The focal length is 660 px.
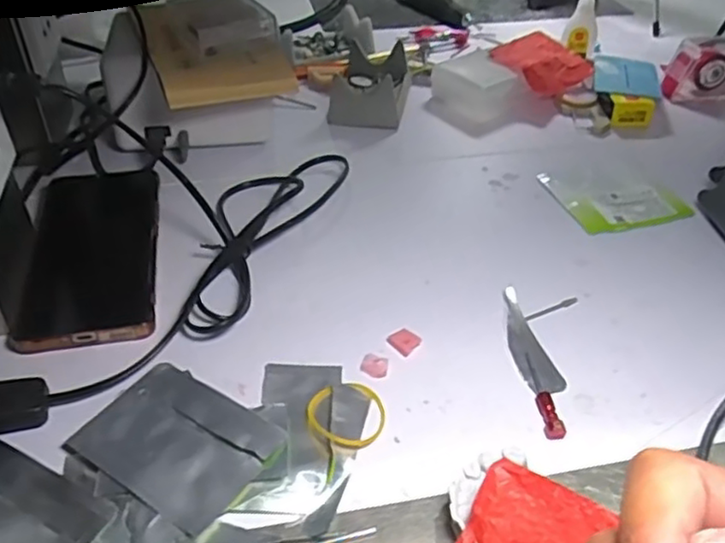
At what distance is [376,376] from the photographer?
14.44 inches

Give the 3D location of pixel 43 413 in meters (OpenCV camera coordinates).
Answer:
(-0.163, 0.073, 0.337)

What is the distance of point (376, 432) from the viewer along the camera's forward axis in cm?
33.9

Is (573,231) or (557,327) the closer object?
(557,327)

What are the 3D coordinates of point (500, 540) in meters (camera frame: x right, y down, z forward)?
(0.057, 0.110, 0.271)

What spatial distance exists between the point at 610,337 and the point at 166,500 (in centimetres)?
26.4

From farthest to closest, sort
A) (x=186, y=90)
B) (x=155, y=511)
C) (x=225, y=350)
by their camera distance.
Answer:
(x=186, y=90)
(x=225, y=350)
(x=155, y=511)

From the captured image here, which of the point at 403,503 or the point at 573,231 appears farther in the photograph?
the point at 573,231

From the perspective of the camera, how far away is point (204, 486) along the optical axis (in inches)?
12.15

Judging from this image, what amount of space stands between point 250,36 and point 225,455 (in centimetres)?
32.7

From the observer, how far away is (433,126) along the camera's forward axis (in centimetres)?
59.1

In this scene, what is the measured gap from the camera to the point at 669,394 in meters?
0.361

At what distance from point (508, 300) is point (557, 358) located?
48mm

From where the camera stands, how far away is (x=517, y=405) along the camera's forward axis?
0.354 m

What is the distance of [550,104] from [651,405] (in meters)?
0.346

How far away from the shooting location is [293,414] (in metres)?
0.341

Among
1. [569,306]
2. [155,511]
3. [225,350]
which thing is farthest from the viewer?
[569,306]

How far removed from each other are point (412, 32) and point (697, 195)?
1.265 ft

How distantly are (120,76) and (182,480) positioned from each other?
12.80 inches

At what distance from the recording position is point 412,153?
55.4cm

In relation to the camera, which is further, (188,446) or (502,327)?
(502,327)

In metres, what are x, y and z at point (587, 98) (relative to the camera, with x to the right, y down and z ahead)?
(0.211, -0.162, 0.618)

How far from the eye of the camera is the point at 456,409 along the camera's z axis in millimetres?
352
